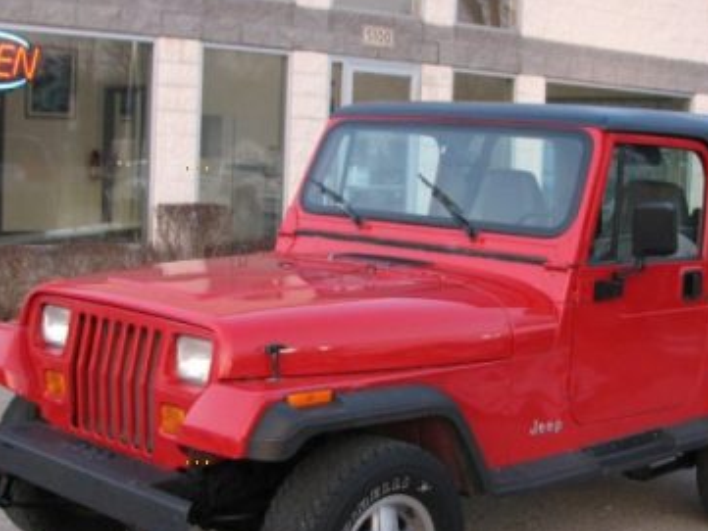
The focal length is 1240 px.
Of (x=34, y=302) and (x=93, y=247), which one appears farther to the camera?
(x=93, y=247)

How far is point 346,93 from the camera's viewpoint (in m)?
13.5

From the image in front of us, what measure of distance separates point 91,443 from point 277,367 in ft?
2.94

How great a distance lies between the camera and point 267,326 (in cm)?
404

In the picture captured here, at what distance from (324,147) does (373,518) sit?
7.32 feet

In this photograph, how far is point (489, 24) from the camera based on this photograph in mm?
14855

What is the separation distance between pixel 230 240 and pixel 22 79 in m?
2.58

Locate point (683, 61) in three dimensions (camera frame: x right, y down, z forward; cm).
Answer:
(451, -279, 1670)

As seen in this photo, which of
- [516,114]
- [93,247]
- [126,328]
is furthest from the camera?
[93,247]

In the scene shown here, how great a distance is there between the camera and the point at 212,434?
380 cm

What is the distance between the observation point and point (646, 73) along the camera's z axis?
16302 millimetres

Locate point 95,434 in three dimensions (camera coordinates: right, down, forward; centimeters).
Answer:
(-91, 60, 445)

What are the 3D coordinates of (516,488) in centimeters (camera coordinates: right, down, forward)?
(60, 82, 452)

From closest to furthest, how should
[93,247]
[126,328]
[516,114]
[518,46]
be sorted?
[126,328], [516,114], [93,247], [518,46]

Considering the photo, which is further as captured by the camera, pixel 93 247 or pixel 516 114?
pixel 93 247

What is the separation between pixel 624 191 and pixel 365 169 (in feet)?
4.06

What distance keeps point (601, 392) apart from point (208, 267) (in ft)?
5.59

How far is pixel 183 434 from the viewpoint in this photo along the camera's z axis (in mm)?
3882

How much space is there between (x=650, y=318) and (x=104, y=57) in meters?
8.09

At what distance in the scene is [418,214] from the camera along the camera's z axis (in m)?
5.36

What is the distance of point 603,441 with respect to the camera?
5.02 meters

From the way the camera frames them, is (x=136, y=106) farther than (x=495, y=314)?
Yes

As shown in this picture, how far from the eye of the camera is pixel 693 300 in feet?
17.6
